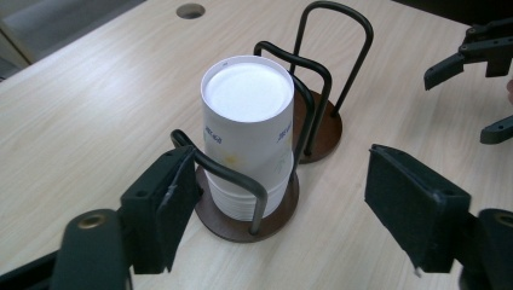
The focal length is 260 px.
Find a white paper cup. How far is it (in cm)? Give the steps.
Pixel: (246, 82)
Edge pixels: (203, 128), (292, 128)
Span in pixels = 292 - 203 = 89 px
True span ≈ 5.4 cm
Depth = focal length * true span / span in pixels = 260 * 5.4 / 89 = 15.8 cm
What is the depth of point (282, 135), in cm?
16.1
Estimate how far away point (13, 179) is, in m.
0.270
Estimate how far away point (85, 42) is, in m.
0.391
